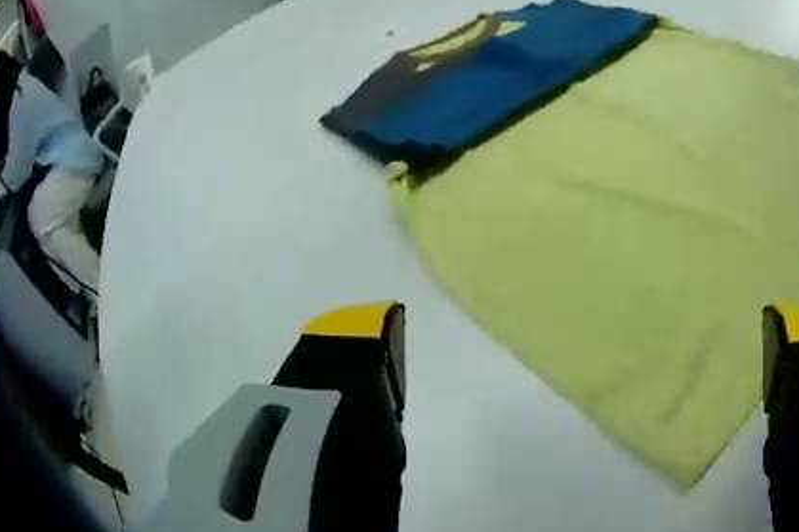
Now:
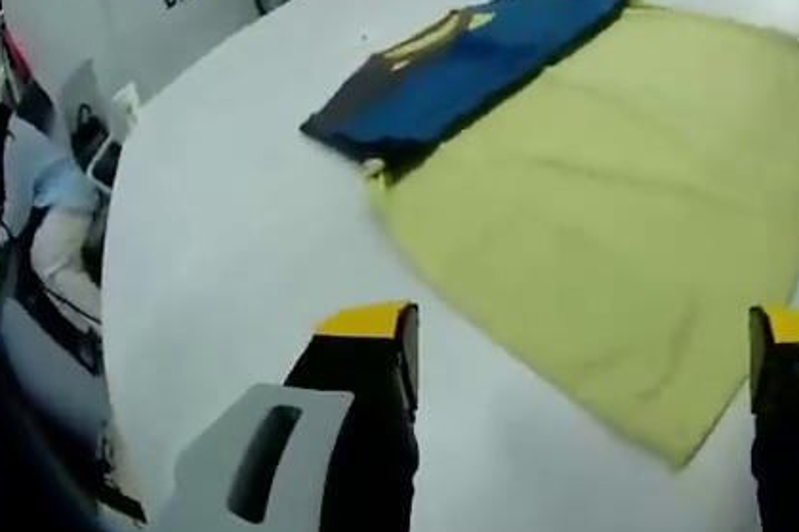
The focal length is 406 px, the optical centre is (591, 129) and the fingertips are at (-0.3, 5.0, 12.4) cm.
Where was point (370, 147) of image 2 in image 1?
[394, 150]
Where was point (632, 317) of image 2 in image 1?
[649, 340]
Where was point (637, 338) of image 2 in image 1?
[652, 361]
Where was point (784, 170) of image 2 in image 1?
out of view
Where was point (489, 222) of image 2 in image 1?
[512, 235]
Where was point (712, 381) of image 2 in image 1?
[726, 405]
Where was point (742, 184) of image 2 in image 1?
[762, 215]
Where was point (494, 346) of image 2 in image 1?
[511, 358]
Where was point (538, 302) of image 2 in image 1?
[557, 318]
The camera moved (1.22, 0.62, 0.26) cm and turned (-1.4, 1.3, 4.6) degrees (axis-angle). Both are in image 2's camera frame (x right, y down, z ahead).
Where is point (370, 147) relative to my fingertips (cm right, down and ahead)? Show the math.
In image 1: (394, 150)
Lens distortion: too large to triangulate
Estimated depth ~ 25.6 cm
Right of the camera ~ -15.6 cm
Down from the camera ~ 1.3 cm
From the fingertips = (right, down, depth) - fingertips = (-15.6, 1.3, 25.6) - (-0.3, 5.0, 12.4) = (-15.3, -3.7, 13.2) cm
Between the fingers? no
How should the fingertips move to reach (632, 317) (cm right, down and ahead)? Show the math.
In image 1: (649, 340)
Lens distortion: too large to triangulate
Estimated depth ~ 17.0 cm
Right of the camera ~ 1.8 cm
Down from the camera ~ 8.6 cm
From the fingertips = (right, down, depth) - fingertips = (1.8, 8.6, 17.0) - (-0.3, 5.0, 12.4) = (2.1, 3.6, 4.6) cm
Between the fingers? no
